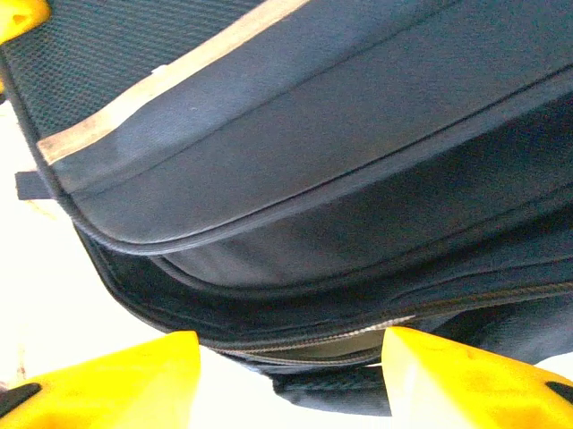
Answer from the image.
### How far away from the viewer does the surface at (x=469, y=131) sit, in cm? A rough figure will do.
10 cm

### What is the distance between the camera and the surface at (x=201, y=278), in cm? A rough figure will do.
14 cm

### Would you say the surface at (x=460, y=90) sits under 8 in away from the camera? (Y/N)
Y

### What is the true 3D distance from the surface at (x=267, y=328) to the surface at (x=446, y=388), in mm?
81 mm

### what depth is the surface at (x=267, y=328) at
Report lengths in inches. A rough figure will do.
5 in

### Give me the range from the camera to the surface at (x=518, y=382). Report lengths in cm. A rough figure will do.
6 cm

